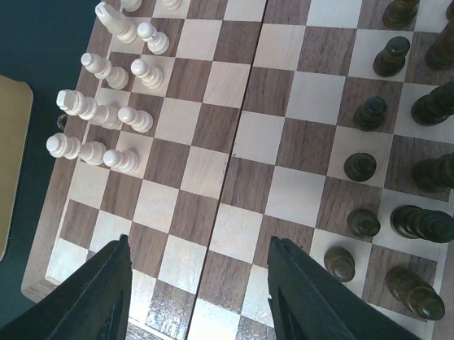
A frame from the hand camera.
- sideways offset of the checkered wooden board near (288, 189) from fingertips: right: 5.4 cm
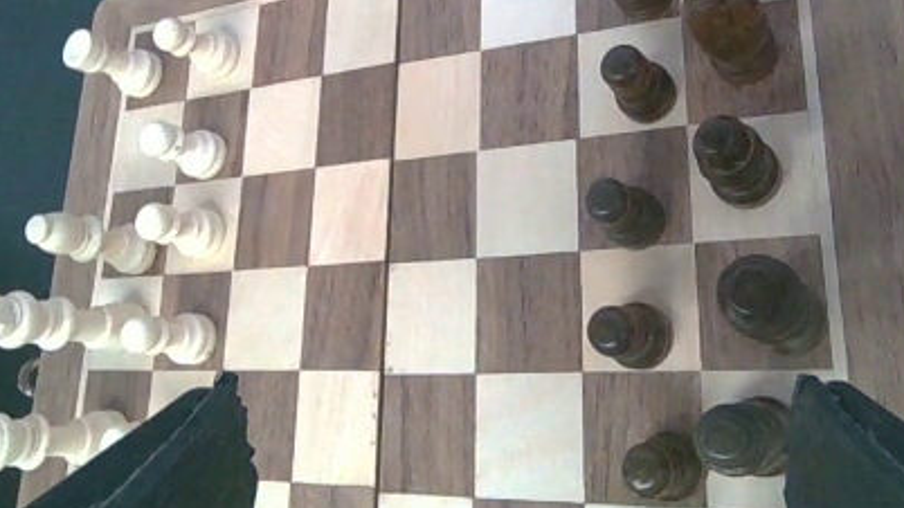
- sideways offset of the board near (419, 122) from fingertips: left: 2.7 cm
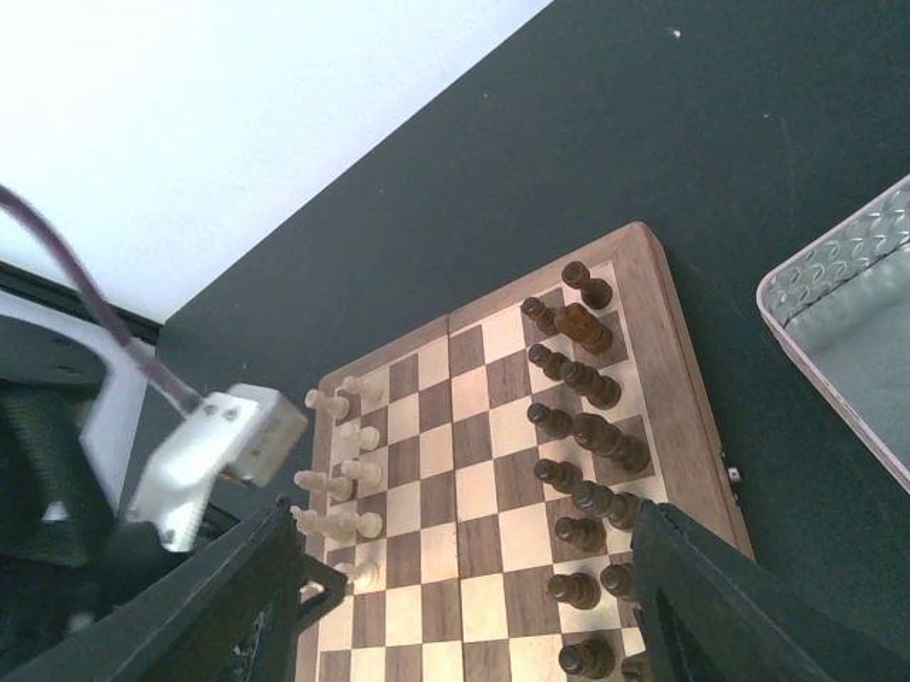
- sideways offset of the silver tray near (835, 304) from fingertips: right: 16.9 cm
